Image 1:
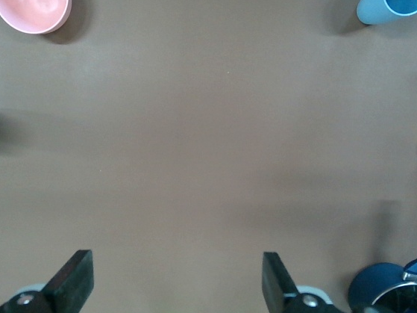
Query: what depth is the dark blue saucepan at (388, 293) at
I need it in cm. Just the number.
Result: 58.8
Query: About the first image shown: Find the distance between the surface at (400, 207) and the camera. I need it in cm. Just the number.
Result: 64.5
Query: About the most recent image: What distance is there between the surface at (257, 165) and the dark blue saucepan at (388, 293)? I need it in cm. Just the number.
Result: 36.5
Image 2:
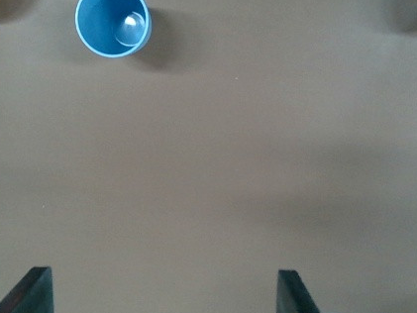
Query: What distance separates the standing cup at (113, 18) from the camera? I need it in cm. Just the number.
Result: 48.8
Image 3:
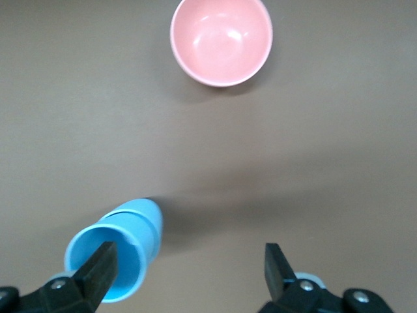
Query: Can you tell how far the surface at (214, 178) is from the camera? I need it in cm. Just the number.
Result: 40.5
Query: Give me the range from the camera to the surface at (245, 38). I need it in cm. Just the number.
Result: 37.0
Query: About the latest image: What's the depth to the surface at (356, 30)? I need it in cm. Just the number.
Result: 39.9
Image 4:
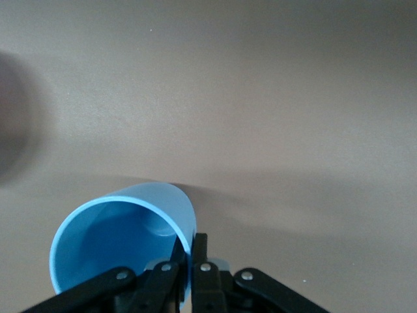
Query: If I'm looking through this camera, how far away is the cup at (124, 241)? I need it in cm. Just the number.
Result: 20.6
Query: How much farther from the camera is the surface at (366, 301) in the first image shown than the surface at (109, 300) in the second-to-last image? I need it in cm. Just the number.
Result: 38.5
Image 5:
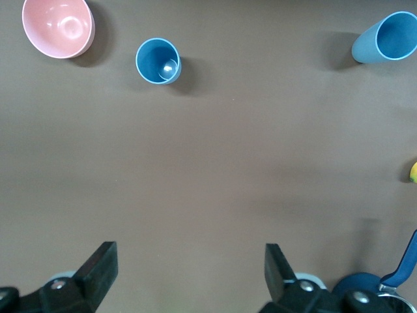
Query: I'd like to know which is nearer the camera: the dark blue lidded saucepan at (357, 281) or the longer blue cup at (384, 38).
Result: longer blue cup
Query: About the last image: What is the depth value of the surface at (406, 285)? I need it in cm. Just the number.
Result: 64.9
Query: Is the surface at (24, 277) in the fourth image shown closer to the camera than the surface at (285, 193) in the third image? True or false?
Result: true
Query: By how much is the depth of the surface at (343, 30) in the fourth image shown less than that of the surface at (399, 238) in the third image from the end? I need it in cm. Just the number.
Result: 20.5
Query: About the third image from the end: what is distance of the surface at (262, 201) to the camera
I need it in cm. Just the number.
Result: 41.3
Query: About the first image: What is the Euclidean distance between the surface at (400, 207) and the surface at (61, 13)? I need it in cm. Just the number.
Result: 80.5
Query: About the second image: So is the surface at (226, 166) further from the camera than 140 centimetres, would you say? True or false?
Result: false
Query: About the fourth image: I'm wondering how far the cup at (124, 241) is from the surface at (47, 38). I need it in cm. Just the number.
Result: 20.1
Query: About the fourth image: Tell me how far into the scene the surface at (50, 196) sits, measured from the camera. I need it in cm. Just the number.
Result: 24.3
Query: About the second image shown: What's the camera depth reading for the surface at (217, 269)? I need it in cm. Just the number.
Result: 59.1
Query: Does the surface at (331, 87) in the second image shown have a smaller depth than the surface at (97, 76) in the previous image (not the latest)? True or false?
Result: false
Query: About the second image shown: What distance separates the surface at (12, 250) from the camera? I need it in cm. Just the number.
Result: 57.9
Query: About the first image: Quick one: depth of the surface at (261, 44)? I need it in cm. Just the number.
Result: 56.8
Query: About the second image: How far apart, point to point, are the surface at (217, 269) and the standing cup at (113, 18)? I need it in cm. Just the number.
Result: 39.2
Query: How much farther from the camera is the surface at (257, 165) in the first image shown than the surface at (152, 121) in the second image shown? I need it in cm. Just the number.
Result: 8.6
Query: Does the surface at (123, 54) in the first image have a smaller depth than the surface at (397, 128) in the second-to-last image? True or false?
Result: false
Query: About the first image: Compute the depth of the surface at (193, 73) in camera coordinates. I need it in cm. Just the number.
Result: 57.6
